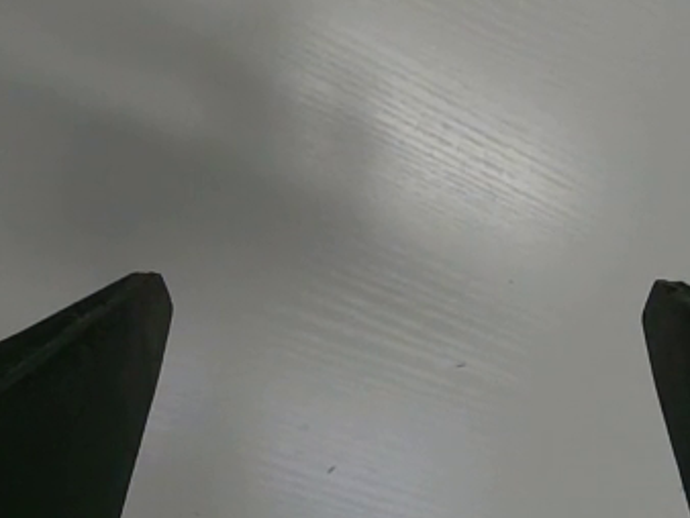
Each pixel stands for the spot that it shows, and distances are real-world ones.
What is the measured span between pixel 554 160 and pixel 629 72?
4.7 cm

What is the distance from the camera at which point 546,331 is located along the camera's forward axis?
33.5cm

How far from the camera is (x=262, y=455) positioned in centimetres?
33.4

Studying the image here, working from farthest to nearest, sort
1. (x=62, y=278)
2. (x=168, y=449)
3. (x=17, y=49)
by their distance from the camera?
1. (x=168, y=449)
2. (x=62, y=278)
3. (x=17, y=49)

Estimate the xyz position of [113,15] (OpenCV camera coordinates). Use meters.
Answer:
(-0.083, -0.087, 0.287)

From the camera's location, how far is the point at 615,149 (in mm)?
319

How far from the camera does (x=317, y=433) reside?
334 millimetres

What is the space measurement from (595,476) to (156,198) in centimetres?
22.0

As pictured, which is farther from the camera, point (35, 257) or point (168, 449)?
point (168, 449)

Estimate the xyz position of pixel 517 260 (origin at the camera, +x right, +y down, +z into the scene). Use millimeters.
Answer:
(71, 0, 326)

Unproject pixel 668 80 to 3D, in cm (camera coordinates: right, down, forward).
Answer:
(13.3, -7.3, 31.5)

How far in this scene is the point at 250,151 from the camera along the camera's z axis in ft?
0.997

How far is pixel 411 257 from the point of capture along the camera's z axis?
32.1cm

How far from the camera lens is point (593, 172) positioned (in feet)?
1.052

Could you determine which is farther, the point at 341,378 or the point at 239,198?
the point at 341,378

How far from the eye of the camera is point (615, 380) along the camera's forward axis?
344 mm

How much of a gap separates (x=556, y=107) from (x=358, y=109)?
0.080 metres

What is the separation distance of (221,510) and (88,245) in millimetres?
119

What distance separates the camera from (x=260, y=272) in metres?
0.315

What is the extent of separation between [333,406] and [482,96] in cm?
13.8

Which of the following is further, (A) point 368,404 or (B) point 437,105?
(A) point 368,404

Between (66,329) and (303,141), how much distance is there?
197 mm

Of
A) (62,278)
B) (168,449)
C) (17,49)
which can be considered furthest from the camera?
(168,449)
